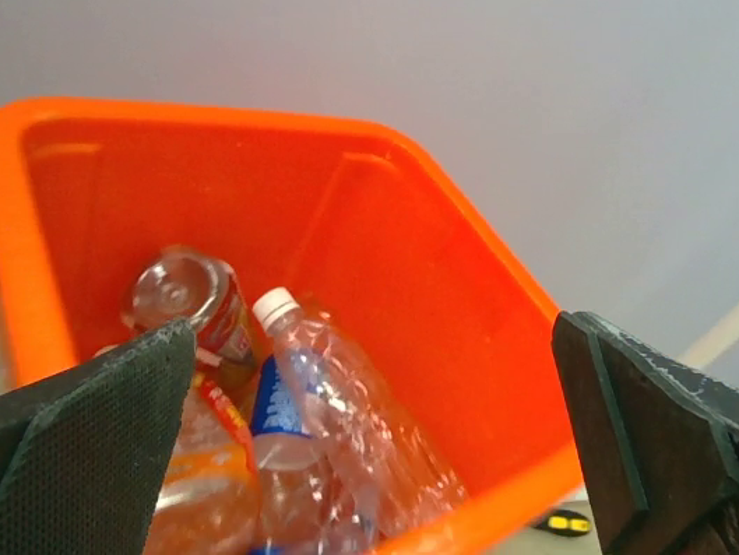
With col = int(2 * x / width), which index would the bottle at (x=208, y=499) get, column 1 or column 0?

Column 0

With a left-right mirroring error, which side of the gripper would the bottle at (x=208, y=499) show up on in the camera image, left or right?

Right

